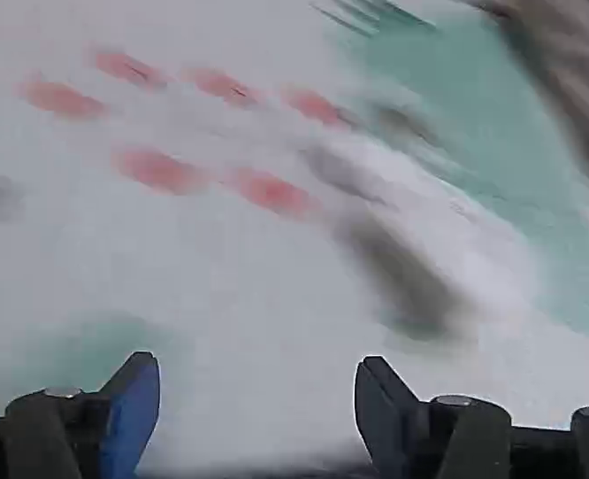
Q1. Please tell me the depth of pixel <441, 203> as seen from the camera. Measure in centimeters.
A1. 29.5 cm

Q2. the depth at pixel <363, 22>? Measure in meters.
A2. 0.409 m

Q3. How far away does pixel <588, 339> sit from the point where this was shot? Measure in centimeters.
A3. 27.0 cm

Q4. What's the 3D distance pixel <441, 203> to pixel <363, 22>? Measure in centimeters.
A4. 16.9 cm

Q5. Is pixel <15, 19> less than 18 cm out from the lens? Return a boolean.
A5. false

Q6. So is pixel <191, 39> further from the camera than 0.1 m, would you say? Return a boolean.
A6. true

